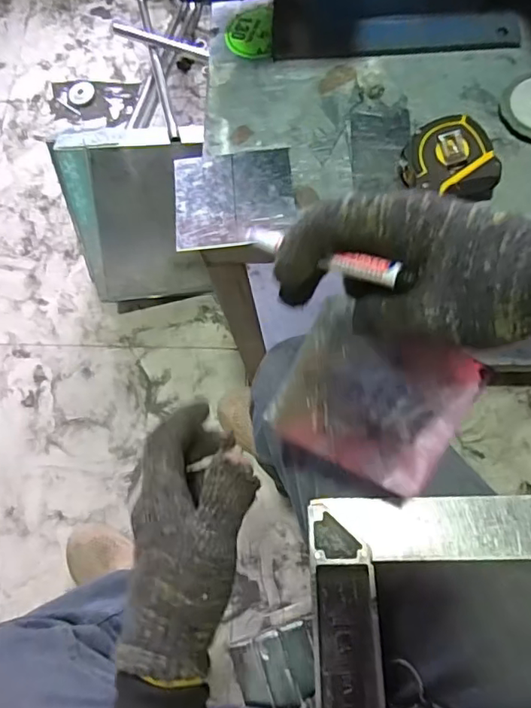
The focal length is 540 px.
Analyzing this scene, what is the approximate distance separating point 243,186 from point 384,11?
23.2 centimetres

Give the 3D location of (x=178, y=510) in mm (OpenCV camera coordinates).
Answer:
(-54, 96, 334)

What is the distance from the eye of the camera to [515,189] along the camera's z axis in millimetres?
475

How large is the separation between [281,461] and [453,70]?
407 mm

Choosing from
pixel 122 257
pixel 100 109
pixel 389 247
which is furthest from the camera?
pixel 100 109

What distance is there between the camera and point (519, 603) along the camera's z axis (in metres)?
0.375

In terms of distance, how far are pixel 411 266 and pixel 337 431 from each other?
121 mm

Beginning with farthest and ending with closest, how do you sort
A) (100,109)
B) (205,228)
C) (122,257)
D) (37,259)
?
(100,109) > (37,259) > (122,257) > (205,228)

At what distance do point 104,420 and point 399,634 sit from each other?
0.739 meters

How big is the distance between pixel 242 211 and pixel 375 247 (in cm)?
23.9

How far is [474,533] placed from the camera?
38.9cm

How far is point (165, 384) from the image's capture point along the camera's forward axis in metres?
1.011

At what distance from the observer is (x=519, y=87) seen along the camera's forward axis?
1.615 ft

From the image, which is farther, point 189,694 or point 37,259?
point 37,259

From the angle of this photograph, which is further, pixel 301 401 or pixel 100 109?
pixel 100 109

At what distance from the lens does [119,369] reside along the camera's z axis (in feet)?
3.314

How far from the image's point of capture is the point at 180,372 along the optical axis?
40.18 inches

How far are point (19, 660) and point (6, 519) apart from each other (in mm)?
560

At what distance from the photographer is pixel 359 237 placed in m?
0.274

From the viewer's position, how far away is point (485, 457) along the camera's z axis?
3.063 feet

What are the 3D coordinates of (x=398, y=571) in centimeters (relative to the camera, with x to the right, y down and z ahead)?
(9.5, 15.5, 39.1)

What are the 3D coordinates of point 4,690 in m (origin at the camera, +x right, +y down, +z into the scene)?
(-0.199, 0.257, 0.415)

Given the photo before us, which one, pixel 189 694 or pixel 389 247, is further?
pixel 189 694
